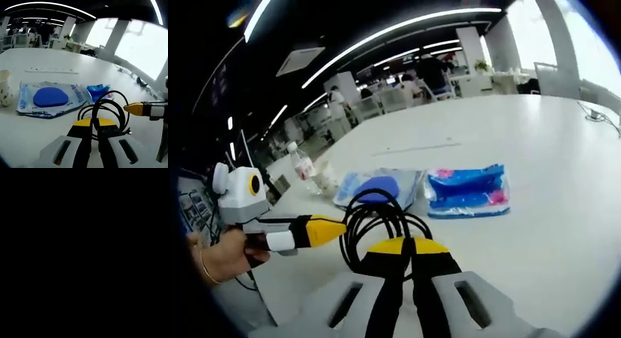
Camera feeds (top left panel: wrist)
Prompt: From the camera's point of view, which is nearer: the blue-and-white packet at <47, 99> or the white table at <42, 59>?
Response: The blue-and-white packet is closer.

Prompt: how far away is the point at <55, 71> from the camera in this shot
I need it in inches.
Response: Maybe 14.2in.

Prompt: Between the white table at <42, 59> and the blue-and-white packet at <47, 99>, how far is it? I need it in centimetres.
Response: That's roughly 37.1cm.

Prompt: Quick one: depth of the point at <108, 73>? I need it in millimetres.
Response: Approximately 624mm.

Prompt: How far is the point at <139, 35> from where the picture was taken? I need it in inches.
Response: Around 62.2in.

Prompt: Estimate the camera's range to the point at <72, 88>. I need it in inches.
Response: 10.7in or so.

